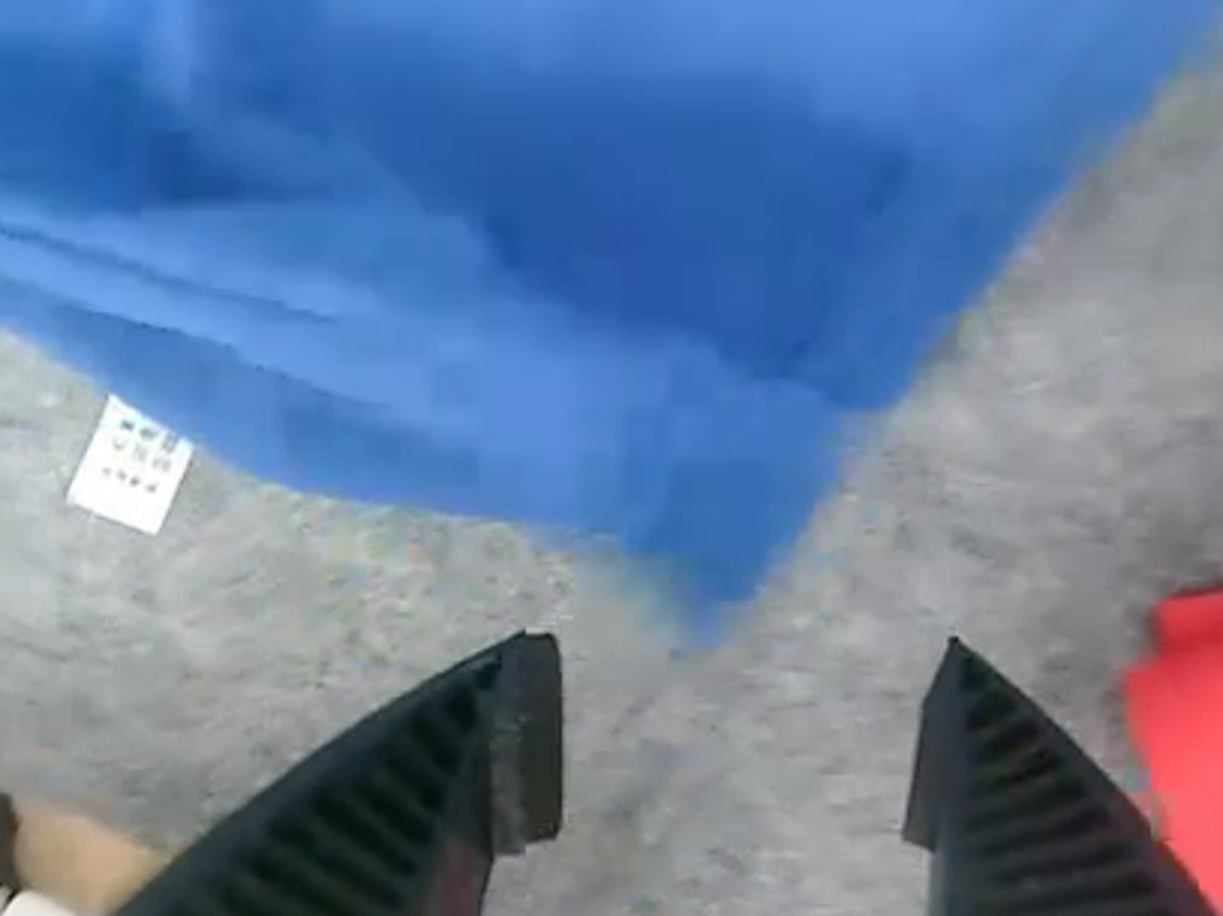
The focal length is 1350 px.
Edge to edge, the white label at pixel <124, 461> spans 16 mm.
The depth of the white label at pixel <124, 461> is 215 mm.
